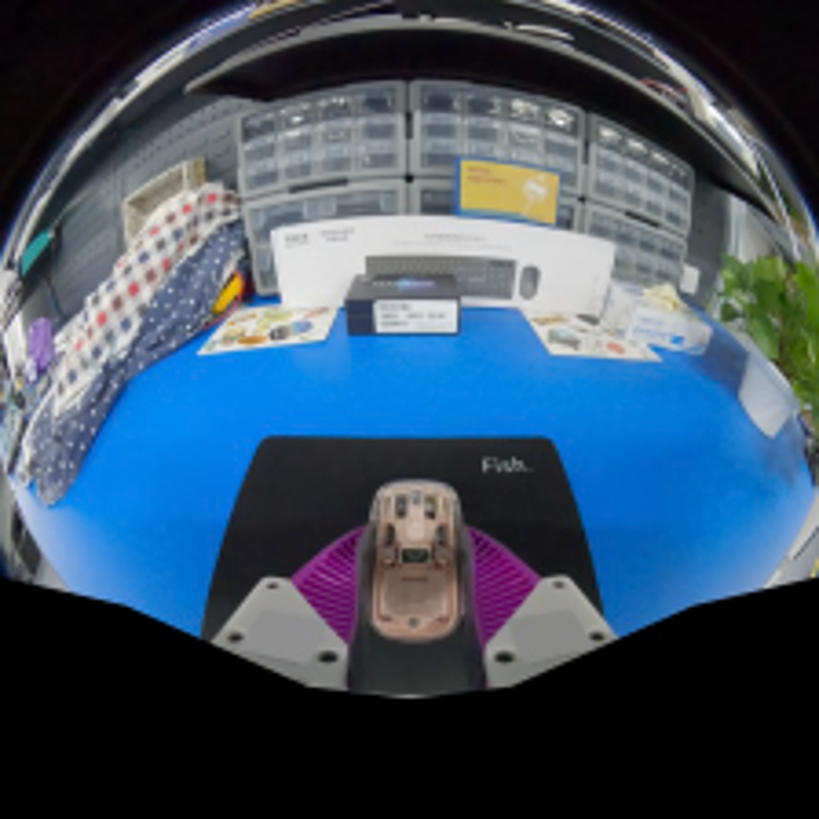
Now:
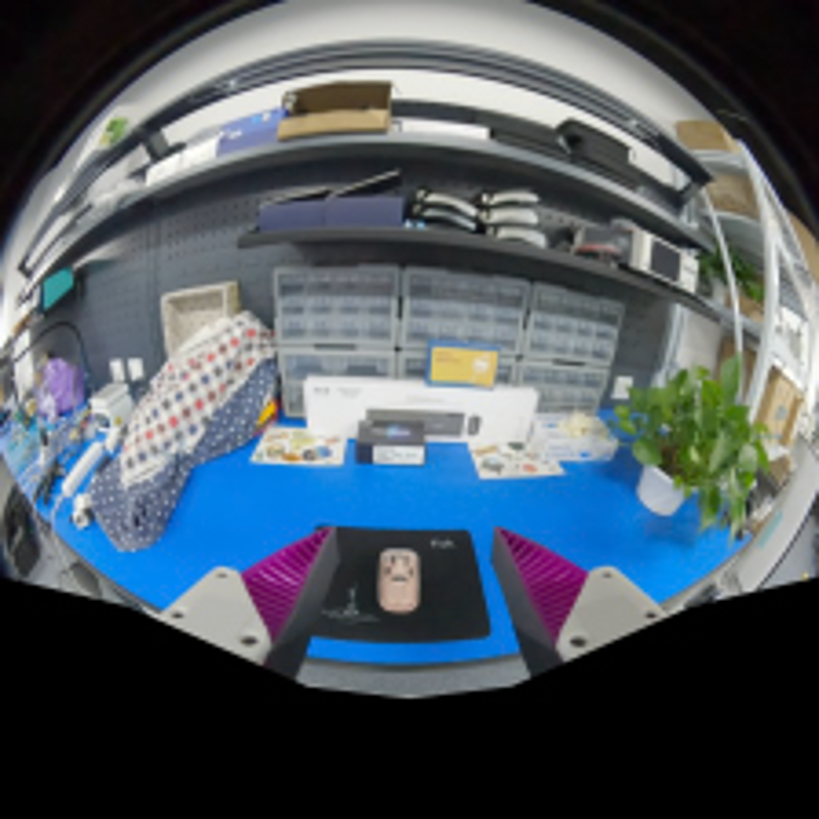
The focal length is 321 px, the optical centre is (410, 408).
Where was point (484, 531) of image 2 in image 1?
[573, 443]
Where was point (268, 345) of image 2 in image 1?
[235, 210]
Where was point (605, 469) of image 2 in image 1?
[700, 364]
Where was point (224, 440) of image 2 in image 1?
[168, 333]
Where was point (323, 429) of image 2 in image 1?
[304, 300]
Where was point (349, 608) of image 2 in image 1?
hidden
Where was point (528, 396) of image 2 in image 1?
[602, 247]
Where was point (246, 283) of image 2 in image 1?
[214, 157]
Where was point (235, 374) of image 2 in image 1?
[187, 248]
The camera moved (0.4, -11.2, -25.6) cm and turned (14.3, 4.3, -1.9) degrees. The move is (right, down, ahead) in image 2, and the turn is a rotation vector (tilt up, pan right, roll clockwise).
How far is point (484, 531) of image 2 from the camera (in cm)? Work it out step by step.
In image 1: (573, 443)
Lens distortion: too large to triangulate
Estimated depth ≈ 51.6 cm
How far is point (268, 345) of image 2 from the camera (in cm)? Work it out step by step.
In image 1: (235, 210)
Lens distortion: too large to triangulate
Estimated depth ≈ 77.4 cm
